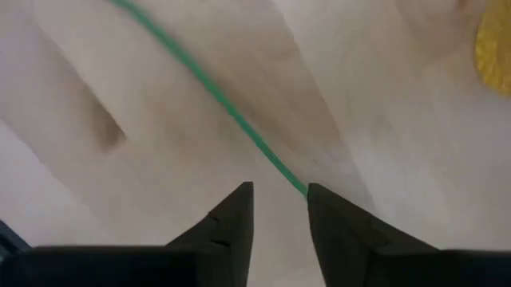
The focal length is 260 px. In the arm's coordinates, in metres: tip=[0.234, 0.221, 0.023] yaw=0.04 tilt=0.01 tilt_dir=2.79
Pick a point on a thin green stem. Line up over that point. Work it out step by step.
Thin green stem: pixel (215, 95)
Spot straight below the gripper: (277, 163)
Gap right in the picture ≈ -0.031 m
Gap up in the picture ≈ 0.035 m
Picture right, in the arm's axes = (cos(yaw), sin(yaw)) = (cos(0.04), sin(0.04)) = (0.999, 0.040)
Picture up, in the arm's axes = (-sin(yaw), cos(yaw)) = (-0.040, 0.999)
Move = gap right × picture right + gap up × picture up = -0.031 × (0.999, 0.040) + 0.035 × (-0.040, 0.999) = (-0.032, 0.034) m
New position = tip + move = (0.234, 0.221) + (-0.032, 0.034) = (0.202, 0.255) m
Distance to move = √((-0.032)² + 0.034²) = 0.047 m
Lined up already (within 0.02 m)? 0.047 ≥ 0.02, so no
